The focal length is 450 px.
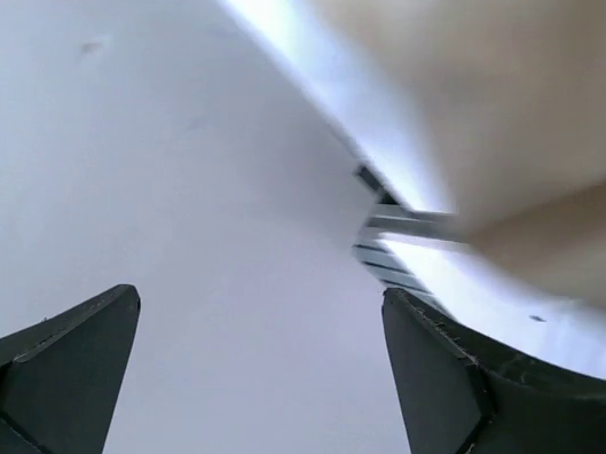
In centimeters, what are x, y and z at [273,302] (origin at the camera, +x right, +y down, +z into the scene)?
(-1.9, 4.7, 27.7)

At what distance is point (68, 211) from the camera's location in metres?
0.20

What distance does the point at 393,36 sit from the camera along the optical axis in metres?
0.14

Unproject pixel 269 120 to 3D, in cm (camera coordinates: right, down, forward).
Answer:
(-1.9, -6.0, 25.9)

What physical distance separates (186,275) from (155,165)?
60 mm

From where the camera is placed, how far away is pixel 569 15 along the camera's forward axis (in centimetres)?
10.7

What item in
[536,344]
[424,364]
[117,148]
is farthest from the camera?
[536,344]

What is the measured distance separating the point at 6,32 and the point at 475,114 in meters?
0.18

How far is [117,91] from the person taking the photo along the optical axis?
0.21 metres

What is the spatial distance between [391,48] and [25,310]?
184 mm

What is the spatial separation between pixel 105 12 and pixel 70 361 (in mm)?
167

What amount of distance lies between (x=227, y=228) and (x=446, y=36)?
6.22 inches

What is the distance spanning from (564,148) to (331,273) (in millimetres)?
181

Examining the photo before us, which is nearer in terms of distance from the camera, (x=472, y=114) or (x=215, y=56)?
(x=472, y=114)

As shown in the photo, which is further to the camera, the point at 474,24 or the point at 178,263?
the point at 178,263

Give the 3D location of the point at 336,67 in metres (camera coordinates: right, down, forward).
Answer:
(0.012, -0.057, 0.164)

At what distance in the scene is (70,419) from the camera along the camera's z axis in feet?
0.33

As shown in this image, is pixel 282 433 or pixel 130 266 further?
pixel 282 433

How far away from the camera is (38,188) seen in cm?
19.1

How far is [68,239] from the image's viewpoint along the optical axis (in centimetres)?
20.1

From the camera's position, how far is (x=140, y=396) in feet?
0.75

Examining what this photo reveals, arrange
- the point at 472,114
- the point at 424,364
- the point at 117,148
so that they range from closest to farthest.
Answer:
the point at 424,364 → the point at 472,114 → the point at 117,148

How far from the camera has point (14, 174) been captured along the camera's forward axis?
185mm
